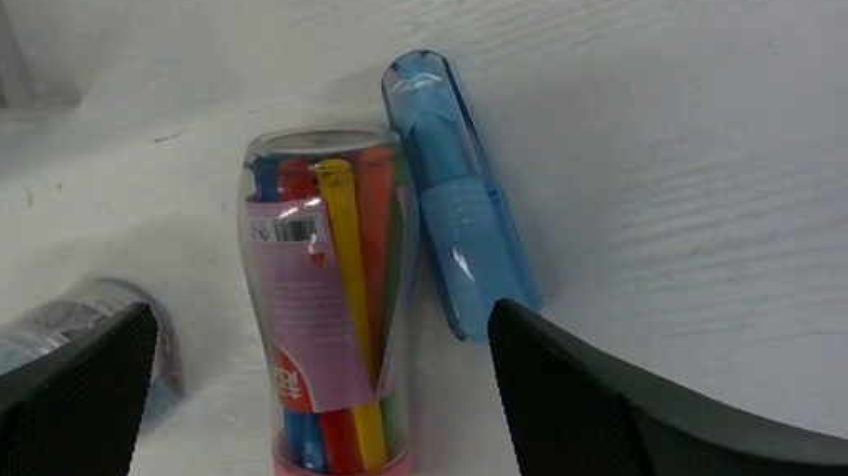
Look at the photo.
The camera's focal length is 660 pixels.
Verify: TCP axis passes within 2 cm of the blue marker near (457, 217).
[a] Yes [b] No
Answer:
b
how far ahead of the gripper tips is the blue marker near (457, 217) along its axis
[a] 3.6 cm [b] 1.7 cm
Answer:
a
